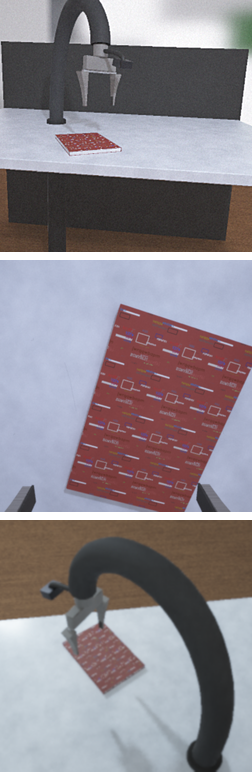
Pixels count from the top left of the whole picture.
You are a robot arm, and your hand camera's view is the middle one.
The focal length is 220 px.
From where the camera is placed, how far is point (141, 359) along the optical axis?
23.6 centimetres

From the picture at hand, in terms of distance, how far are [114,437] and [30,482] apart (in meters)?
0.132

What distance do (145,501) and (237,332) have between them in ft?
0.764

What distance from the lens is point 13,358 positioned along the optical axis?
0.778 feet

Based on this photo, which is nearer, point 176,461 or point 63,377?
point 63,377

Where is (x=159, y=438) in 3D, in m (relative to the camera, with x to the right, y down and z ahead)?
(0.039, 0.062, 0.261)

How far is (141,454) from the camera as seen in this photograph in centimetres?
26.5

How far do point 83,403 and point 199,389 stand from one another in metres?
0.134

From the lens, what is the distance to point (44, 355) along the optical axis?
23.9cm

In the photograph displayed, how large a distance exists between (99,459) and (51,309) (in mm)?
182

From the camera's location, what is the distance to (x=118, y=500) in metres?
0.279

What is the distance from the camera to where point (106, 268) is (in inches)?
8.73

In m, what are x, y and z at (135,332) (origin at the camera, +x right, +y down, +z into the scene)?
(0.009, -0.056, 0.228)

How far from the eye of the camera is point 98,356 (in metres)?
0.244

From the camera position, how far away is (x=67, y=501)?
288 mm

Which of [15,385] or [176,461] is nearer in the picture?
[15,385]
